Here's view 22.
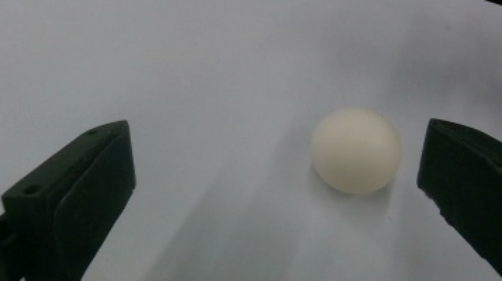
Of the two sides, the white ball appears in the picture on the right.
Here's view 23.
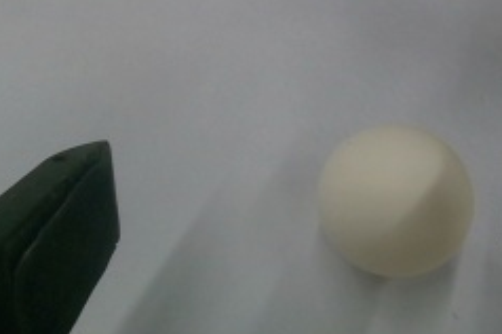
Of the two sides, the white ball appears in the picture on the right.
